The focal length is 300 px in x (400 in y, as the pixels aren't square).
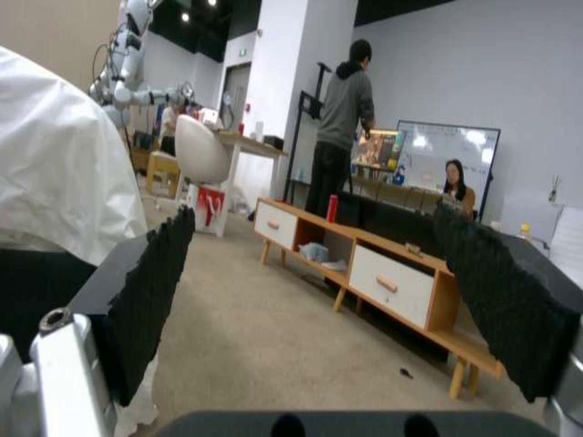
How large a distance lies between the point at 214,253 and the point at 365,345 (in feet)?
3.978

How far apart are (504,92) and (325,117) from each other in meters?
2.641

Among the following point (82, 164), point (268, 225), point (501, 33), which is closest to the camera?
point (82, 164)

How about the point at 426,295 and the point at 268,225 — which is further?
the point at 268,225

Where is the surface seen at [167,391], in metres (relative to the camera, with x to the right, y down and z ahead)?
(-0.343, 0.356, 0.788)

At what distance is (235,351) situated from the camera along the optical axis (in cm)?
105.7

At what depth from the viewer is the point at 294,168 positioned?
4.257 m

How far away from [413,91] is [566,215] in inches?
106.56

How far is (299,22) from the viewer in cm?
405.3

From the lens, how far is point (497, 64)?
12.646ft

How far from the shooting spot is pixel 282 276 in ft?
6.868

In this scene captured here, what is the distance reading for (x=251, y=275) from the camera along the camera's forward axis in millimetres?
1931

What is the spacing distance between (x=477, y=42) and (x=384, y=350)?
160.46 inches

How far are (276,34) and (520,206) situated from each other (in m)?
3.675

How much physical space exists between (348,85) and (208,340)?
2121mm

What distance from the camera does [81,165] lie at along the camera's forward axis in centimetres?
44.2

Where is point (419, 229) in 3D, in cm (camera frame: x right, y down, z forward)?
(69.3, 5.6, 162.3)

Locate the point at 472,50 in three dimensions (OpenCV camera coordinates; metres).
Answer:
(2.483, -1.729, 4.092)

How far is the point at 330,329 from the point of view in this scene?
1.488 m

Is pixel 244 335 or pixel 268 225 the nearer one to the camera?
pixel 244 335

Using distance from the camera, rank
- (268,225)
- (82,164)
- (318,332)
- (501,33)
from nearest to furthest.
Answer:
(82,164), (318,332), (268,225), (501,33)

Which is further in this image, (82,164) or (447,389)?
(447,389)

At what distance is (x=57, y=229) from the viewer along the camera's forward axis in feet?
1.435
